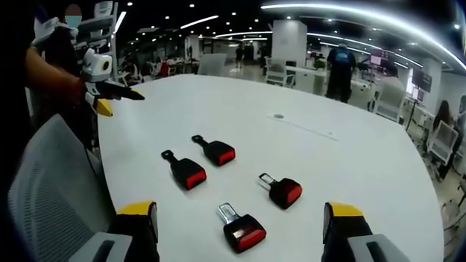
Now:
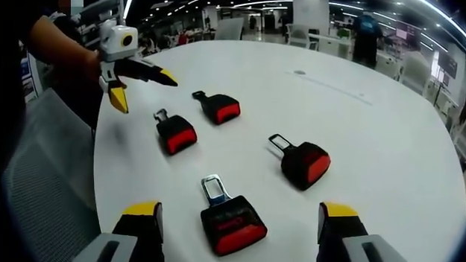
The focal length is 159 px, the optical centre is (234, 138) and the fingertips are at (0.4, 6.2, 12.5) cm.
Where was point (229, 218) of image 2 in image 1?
[242, 228]
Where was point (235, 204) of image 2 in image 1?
[245, 219]
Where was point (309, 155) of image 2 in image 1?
[288, 186]
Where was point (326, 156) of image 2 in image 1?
[299, 186]
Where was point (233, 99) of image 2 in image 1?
[229, 146]
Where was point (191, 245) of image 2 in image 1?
[217, 249]
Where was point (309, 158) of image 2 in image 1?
[287, 188]
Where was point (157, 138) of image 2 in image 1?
[172, 175]
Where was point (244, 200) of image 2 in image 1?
[250, 216]
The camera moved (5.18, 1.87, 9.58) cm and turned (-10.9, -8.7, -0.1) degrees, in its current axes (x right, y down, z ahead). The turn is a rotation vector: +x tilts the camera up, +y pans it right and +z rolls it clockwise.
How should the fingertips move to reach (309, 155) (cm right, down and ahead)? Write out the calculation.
Same point in image 1: (288, 186)
Lens distortion: small
Without the rotation = (288, 186) rotated by (10.9, 8.7, 0.1) degrees = (314, 157)
Parallax in x = 314 − 309 = 5 px, too small to triangulate
Estimated depth ≈ 17.6 cm
Right of the camera ≈ 9.2 cm
Down from the camera ≈ 2.0 cm
From the fingertips = (right, down, depth) − fingertips = (9.2, 2.0, 17.6) − (0.4, 6.2, 12.5) = (8.8, -4.2, 5.1) cm
Would closing now pinch that exact spot? no
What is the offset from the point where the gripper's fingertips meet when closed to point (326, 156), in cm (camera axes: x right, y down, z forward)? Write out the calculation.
Same point in image 1: (299, 186)
Lens distortion: too large to triangulate
Estimated depth ≈ 17.5 cm
Right of the camera ≈ 11.7 cm
Down from the camera ≈ 2.3 cm
From the fingertips = (right, down, depth) − fingertips = (11.7, 2.3, 17.5) − (0.4, 6.2, 12.5) = (11.3, -3.9, 5.0) cm
Would closing now pinch that exact spot? no
